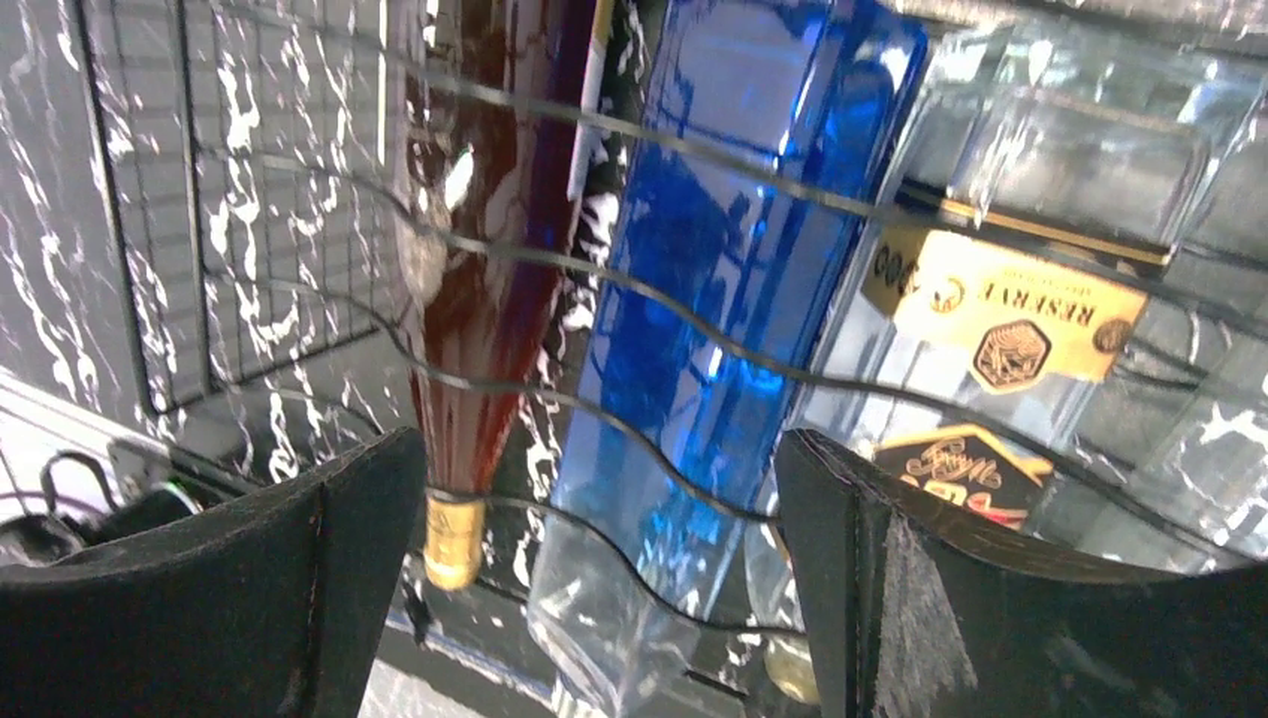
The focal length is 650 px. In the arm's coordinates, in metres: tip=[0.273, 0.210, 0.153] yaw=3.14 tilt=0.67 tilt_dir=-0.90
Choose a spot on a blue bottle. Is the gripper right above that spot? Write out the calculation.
Blue bottle: at (785, 75)
Going straight down, the gripper lands at: (703, 351)
Offset right in the image: about 0.020 m
Offset up in the image: about 0.081 m
Image right, in the arm's axes = (cos(yaw), sin(yaw)) = (cos(3.14), sin(3.14)) = (-1.000, 0.002)
Image up, in the arm's axes = (-sin(yaw), cos(yaw)) = (-0.002, -1.000)
Move = offset right * image right + offset up * image up = 0.020 * (-1.000, 0.002) + 0.081 * (-0.002, -1.000) = (-0.020, -0.081) m
Goal = tip + move = (0.273, 0.210) + (-0.020, -0.081) = (0.253, 0.129) m
Length of the move = sqrt((-0.020)^2 + (-0.081)^2) = 0.083 m
Lined up (within 0.02 m)? 0.083 >= 0.02, so no
